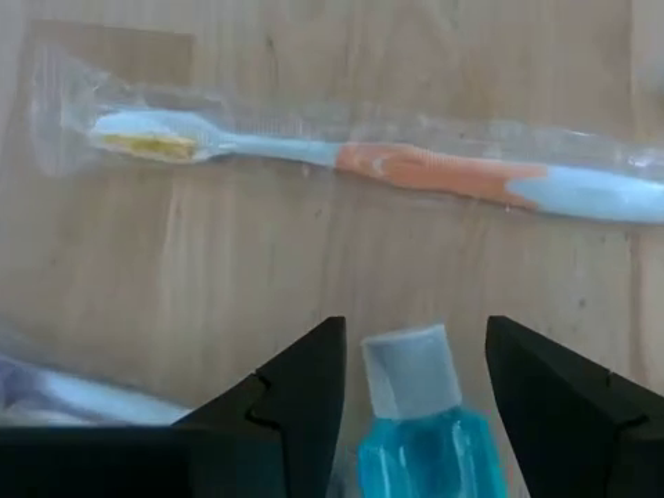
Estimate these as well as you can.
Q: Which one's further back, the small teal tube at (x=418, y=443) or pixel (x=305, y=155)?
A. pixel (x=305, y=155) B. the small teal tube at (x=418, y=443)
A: A
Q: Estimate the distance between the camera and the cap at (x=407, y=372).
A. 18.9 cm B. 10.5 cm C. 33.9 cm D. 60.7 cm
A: B
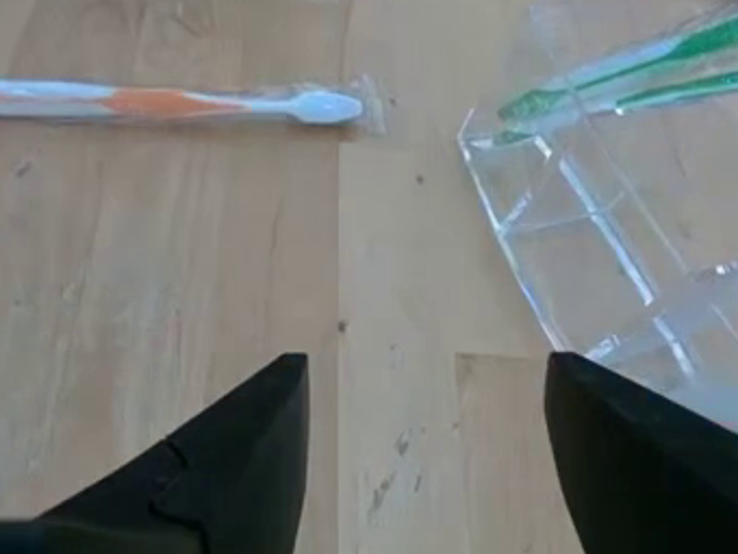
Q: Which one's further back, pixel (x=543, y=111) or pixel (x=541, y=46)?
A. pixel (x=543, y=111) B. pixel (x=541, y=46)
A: B
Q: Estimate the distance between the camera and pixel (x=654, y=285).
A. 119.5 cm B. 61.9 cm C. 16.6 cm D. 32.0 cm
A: D
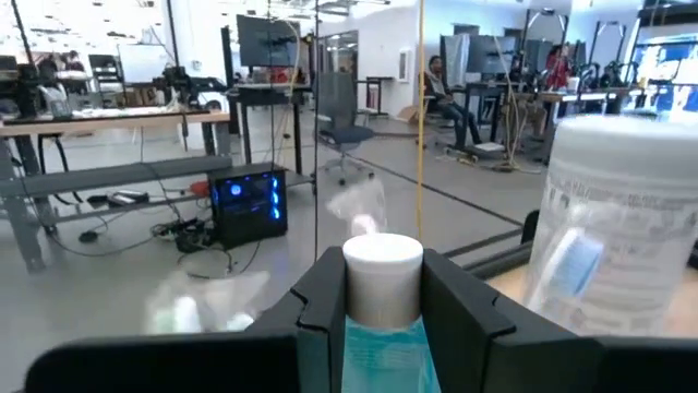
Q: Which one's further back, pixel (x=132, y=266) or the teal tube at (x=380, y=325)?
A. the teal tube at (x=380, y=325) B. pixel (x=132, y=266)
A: B
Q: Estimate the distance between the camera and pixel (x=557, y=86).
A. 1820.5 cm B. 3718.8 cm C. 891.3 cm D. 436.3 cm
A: D
